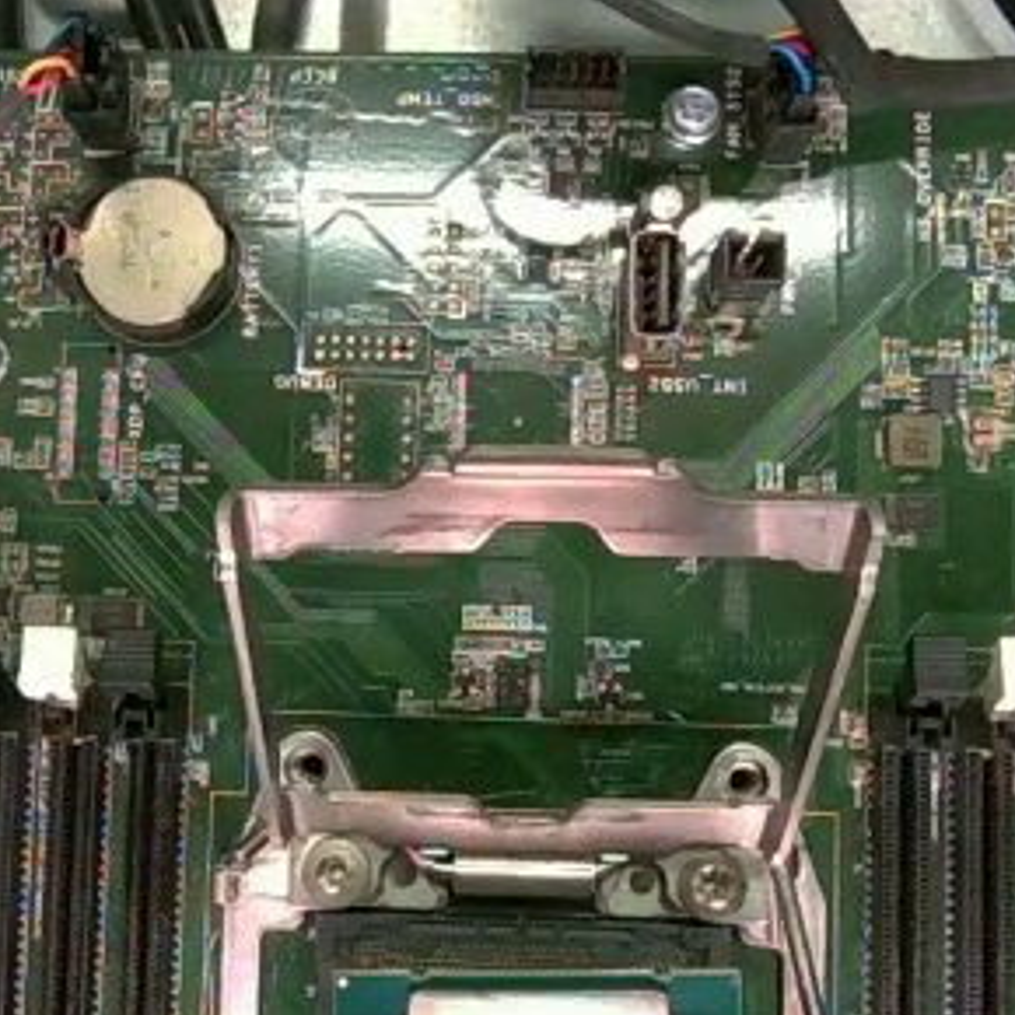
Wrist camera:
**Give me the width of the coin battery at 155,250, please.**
It's about 2.2 centimetres across.

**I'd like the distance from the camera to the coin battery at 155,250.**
18.0 centimetres or so.

